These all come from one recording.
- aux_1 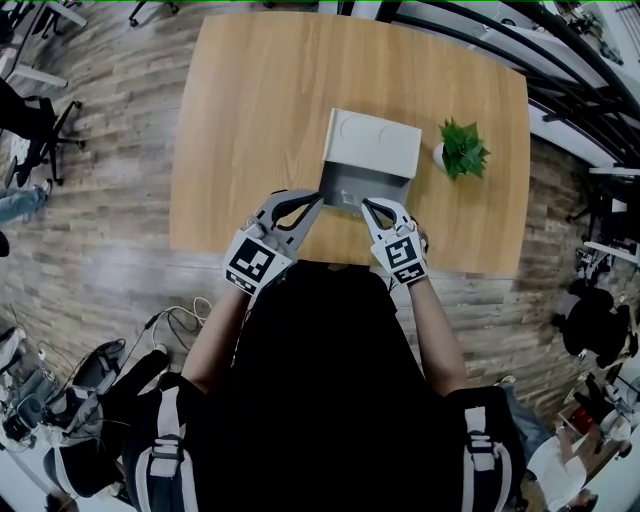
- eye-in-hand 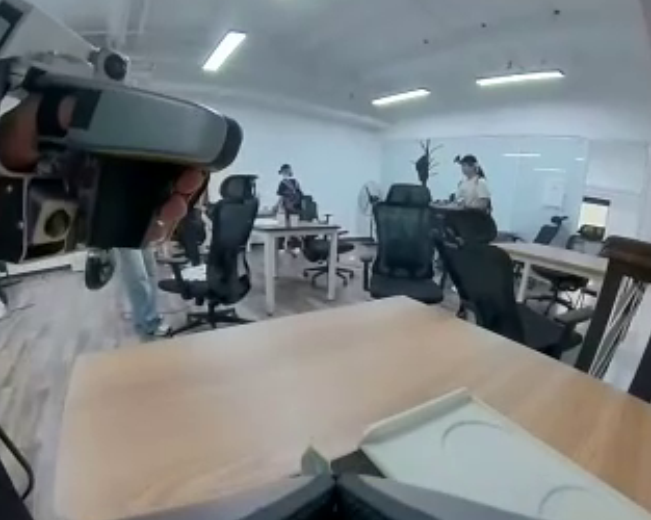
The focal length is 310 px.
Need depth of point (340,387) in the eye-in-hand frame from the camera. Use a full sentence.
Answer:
Point (340,387) in the eye-in-hand frame is at a depth of 0.44 metres.
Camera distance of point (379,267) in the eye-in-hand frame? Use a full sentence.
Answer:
From the lens, point (379,267) in the eye-in-hand frame is about 2.52 metres away.
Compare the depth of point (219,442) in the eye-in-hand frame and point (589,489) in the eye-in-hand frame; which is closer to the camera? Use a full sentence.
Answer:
Comparing point (219,442) in the eye-in-hand frame and point (589,489) in the eye-in-hand frame, the smaller distance from the camera belongs to point (589,489) in the eye-in-hand frame.
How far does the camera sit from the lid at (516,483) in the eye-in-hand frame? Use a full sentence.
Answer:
The lid at (516,483) in the eye-in-hand frame appears at a camera distance of 0.19 metres.
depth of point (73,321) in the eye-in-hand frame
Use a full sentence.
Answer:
In camera coordinates, point (73,321) in the eye-in-hand frame has a depth of 2.49 metres.
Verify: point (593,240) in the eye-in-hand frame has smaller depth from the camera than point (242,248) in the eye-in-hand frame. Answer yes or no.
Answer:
no
